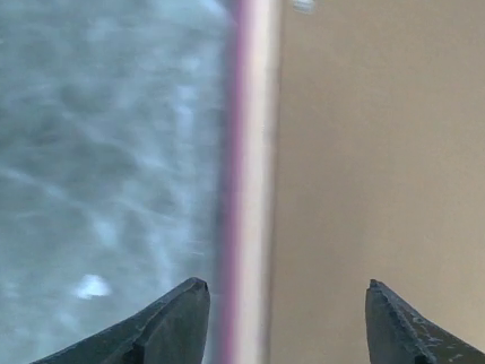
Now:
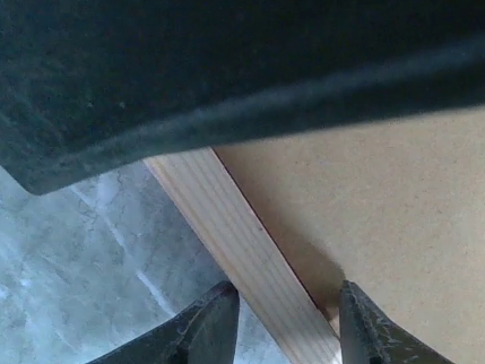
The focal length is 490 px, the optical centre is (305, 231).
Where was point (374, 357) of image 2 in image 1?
on the gripper
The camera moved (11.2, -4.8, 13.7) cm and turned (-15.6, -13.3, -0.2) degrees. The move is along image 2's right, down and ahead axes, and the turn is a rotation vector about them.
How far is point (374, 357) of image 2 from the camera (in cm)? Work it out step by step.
Same point in image 1: it moves with the camera, so can't triangulate
Depth ≈ 8.7 cm
